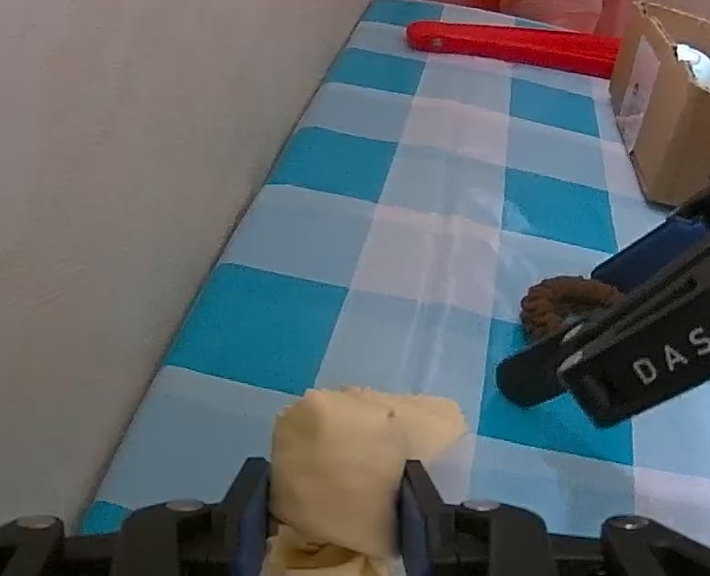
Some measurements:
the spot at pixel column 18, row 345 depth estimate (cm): 14
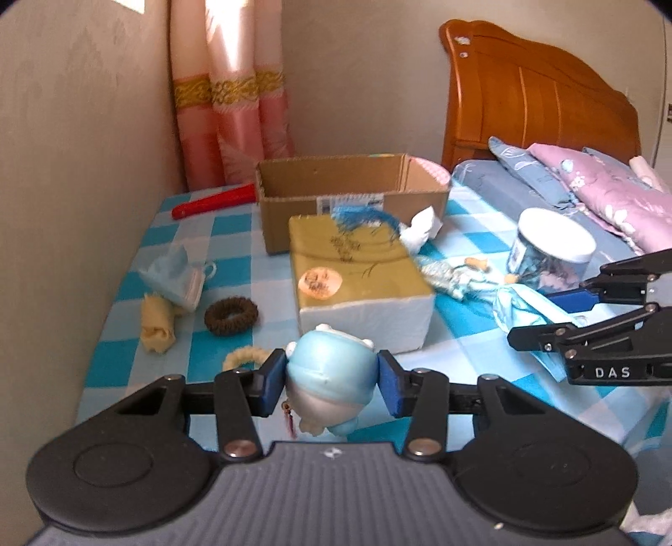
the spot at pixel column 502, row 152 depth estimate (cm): 100
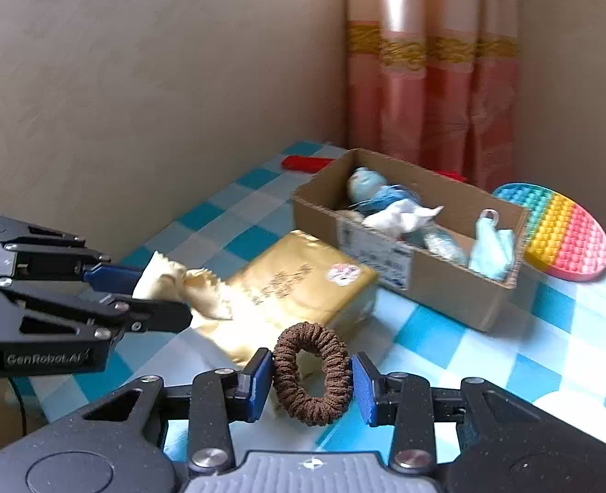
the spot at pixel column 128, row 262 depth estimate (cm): 40
